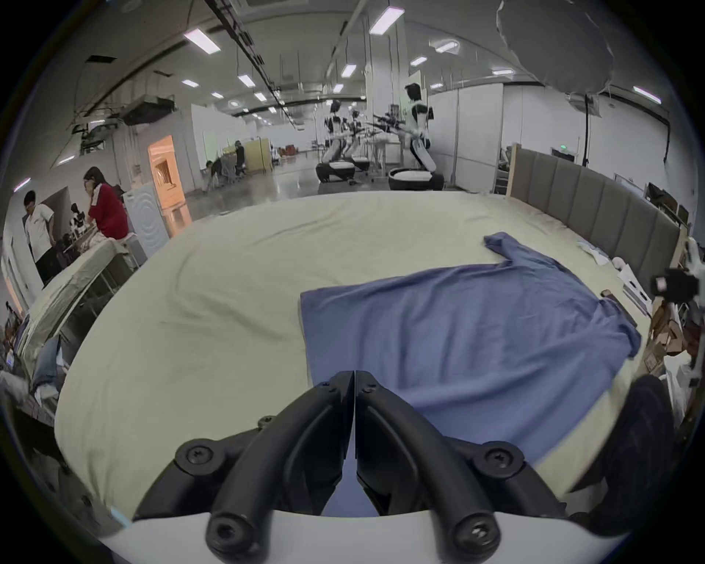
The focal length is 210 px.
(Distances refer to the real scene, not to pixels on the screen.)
Determine the distance from point 394,384 to point 248,358. Approx. 19.3 cm.
Which is the far one, point 248,358 or point 443,385? Point 248,358.
If you measured from the camera, how much farther would point 353,161 be than point 228,360? Approx. 405.9 cm.
Can you tell how far point 451,151 is from the camera? Approx. 292.4 cm.
How much distance separates the camera from point 394,384? Approx. 21.6 cm.
Depth to point 388,141, please. Approx. 314.3 cm.
What distance separates point 388,141 from point 353,161? Approx. 135.3 cm.
